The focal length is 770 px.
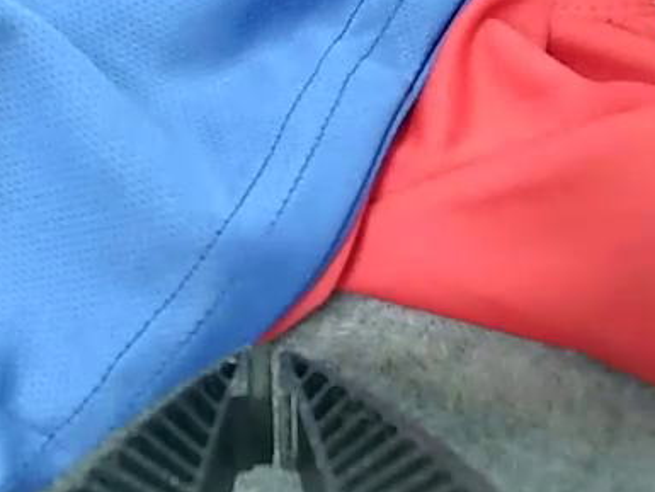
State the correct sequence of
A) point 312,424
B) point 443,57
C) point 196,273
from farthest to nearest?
point 443,57 > point 196,273 > point 312,424

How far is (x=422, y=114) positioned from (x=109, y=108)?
58mm

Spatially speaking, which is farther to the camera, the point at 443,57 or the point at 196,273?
the point at 443,57

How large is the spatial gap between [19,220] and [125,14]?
44mm

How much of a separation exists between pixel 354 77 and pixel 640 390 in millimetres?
86

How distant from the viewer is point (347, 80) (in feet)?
0.48

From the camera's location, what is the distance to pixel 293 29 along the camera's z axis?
0.15m

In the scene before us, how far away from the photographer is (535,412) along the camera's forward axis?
0.15 m

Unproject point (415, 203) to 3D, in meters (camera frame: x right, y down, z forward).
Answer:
(0.016, -0.008, 0.141)

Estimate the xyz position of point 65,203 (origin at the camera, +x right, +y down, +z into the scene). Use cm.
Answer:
(-4.6, -0.7, 13.3)

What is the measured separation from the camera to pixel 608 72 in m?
0.16

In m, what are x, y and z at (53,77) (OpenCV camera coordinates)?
(-0.047, -0.029, 0.132)

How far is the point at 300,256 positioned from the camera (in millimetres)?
131

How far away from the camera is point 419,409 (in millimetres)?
152

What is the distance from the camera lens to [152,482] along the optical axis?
0.09m

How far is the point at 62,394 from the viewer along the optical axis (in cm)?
13.0

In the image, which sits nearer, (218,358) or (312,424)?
(312,424)

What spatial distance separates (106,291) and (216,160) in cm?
3.0

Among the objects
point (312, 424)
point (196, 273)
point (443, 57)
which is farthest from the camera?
point (443, 57)

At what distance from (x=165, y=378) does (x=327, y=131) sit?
0.171 feet

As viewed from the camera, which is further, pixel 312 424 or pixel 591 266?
pixel 591 266

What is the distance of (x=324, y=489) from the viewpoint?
9.5cm

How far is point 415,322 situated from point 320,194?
39mm
